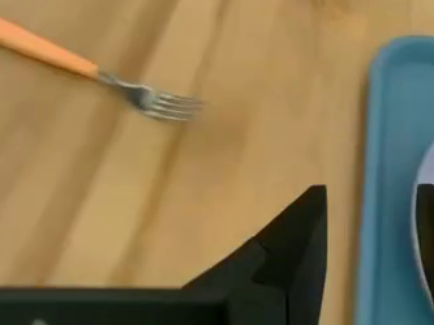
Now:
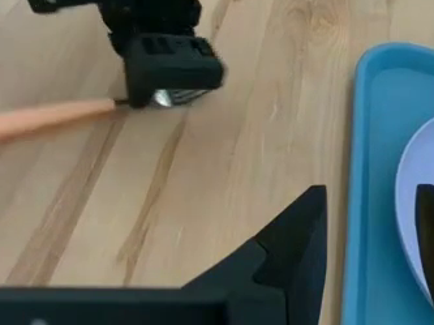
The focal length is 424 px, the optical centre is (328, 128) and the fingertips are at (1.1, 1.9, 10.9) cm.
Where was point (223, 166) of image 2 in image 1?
[228, 172]
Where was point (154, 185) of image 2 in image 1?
[154, 193]
